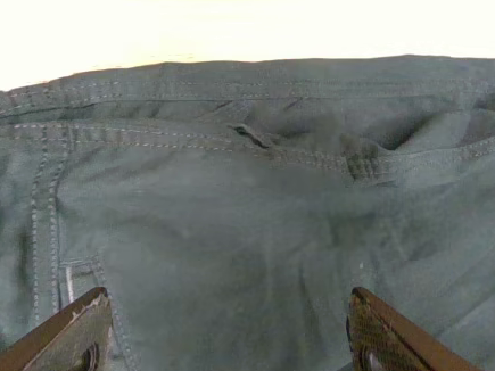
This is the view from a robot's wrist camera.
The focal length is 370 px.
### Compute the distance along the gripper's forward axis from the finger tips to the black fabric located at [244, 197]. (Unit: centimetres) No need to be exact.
Approximately 12cm.

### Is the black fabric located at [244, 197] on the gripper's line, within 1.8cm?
No

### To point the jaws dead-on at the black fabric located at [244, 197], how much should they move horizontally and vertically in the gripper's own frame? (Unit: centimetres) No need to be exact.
Right: 1cm, down: 4cm.

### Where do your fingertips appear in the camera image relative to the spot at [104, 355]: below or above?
Above.

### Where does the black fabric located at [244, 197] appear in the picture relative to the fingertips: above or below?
Above.

